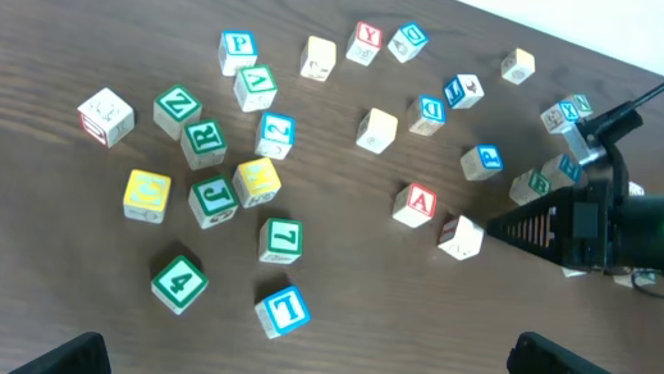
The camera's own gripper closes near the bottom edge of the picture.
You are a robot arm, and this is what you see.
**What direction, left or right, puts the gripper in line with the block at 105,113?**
Left.

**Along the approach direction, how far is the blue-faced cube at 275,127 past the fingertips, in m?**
0.306 metres.

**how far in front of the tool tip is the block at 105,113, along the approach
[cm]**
26.3 centimetres.

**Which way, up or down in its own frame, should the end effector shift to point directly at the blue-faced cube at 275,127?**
Down.

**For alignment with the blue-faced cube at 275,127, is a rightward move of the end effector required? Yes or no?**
No.

